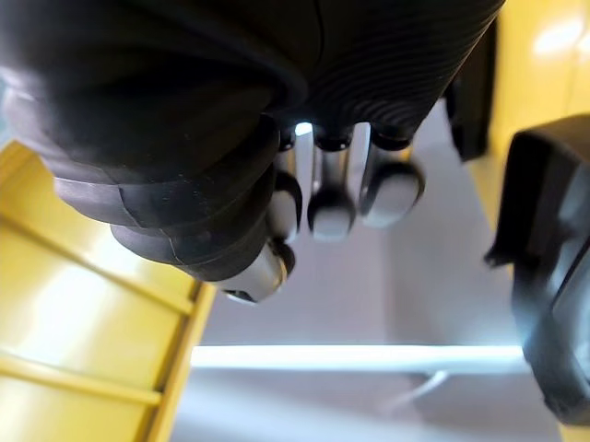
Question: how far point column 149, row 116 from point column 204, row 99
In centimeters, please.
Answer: 1.0cm.

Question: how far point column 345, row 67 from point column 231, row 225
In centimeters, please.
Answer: 4.6cm.

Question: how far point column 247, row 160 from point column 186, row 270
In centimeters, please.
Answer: 3.9cm.

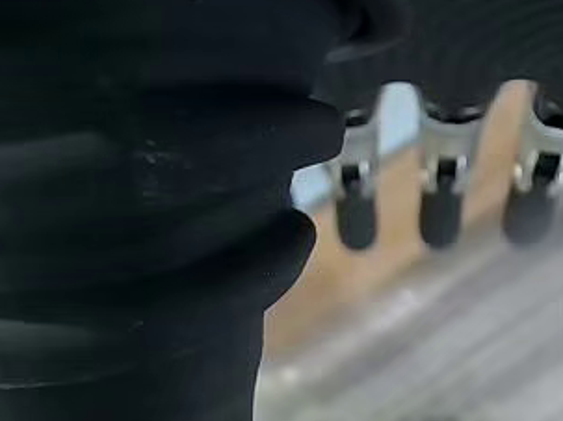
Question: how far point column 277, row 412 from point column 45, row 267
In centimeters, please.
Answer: 59.9cm.

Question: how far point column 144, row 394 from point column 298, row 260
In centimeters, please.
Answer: 2.5cm.

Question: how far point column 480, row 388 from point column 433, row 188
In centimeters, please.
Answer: 46.6cm.

